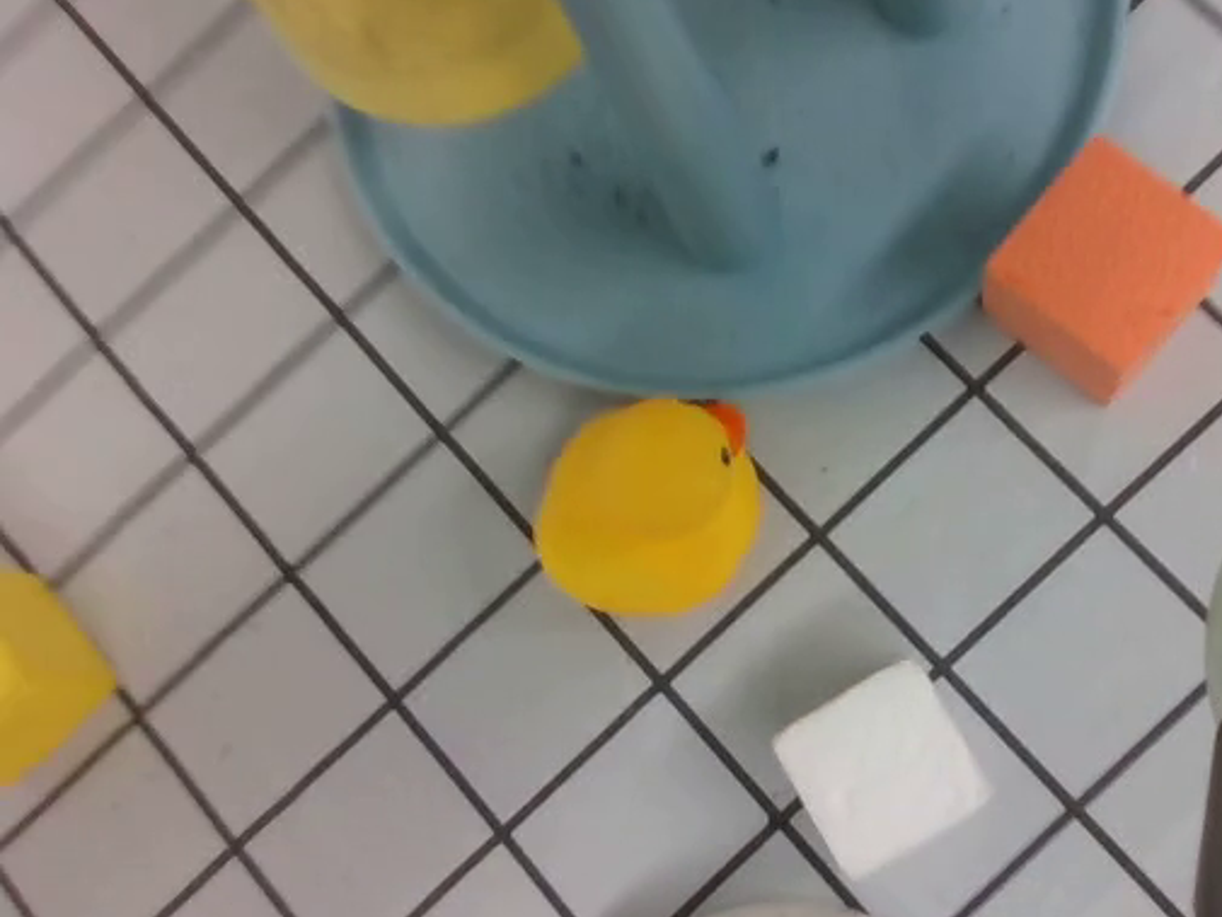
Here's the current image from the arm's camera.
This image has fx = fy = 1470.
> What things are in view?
A yellow rubber duck, an orange block, a white block, a blue round stand and some yellow objects are on a white surface with a dark grid.
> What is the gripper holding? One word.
Nothing
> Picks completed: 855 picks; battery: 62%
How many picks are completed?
855 picks have been completed.
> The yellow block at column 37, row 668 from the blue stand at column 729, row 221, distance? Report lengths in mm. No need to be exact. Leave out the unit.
178
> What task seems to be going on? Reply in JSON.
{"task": "unclear, possibly picking up or sorting small objects"}
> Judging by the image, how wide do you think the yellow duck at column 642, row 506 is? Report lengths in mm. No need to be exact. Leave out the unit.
48
